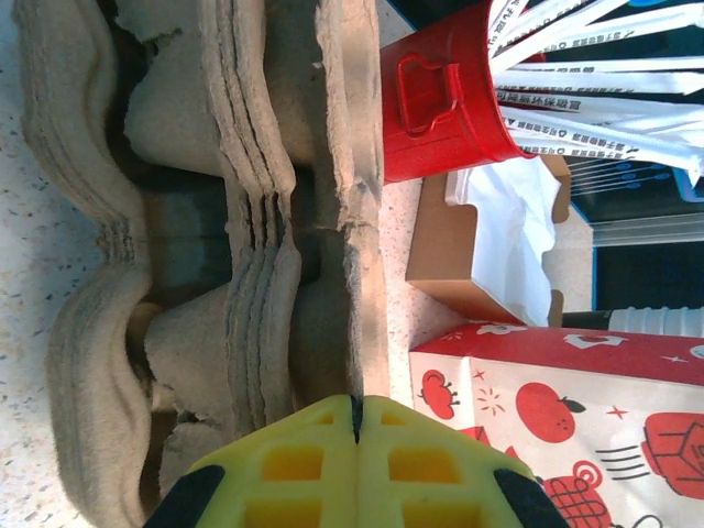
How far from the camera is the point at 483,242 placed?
13.97 inches

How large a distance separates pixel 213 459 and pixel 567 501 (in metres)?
0.288

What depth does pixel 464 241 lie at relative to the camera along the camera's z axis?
324 mm

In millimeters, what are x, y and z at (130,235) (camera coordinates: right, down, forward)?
(-74, -9, 142)

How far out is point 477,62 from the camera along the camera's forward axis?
0.213m

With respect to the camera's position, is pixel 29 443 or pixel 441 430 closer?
pixel 441 430

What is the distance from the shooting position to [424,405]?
0.340 metres

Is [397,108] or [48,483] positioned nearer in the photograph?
[48,483]

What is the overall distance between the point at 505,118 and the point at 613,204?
602mm

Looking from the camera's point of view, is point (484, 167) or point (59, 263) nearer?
point (59, 263)

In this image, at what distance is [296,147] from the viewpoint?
0.107m

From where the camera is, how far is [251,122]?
0.323 ft

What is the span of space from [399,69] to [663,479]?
270mm

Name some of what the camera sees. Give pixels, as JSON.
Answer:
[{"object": "stacked brown pulp cup carriers", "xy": [220, 275]}]

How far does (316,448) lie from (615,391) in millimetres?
240

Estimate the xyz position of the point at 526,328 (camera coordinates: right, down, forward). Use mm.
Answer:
(139, 52, 340)

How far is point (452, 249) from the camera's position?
0.328m

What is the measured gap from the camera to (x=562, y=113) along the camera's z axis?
25.6 centimetres
